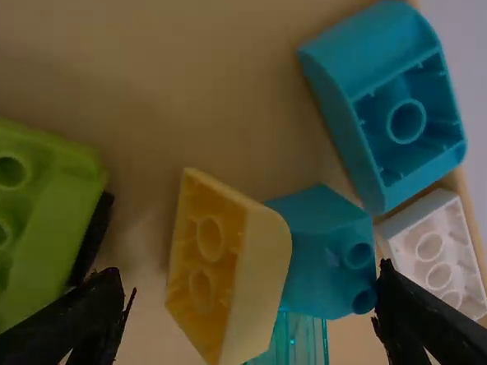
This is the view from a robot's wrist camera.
how far left or right do the fingers have to go to be in line with the yellow sloped block located at (229, 274)
Give it in cm.
0.4 cm to the left
Horizontally speaking, is the teal block located at (328, 253) right of the tool tip?
yes
Before grasping, in my camera's picture, do I need to go up or down to point straight at the teal block located at (328, 253)?
up
